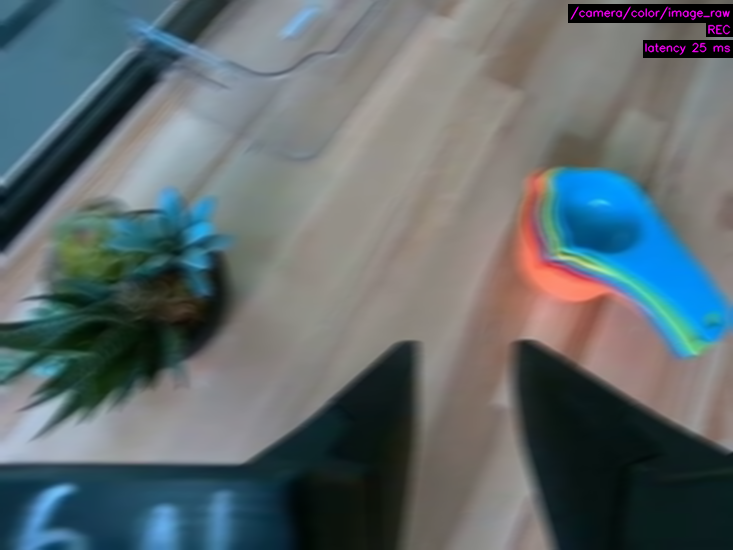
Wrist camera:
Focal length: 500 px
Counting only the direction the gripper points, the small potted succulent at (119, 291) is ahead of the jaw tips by 12.8 centimetres.
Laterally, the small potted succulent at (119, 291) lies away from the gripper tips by 16.1 centimetres to the left.
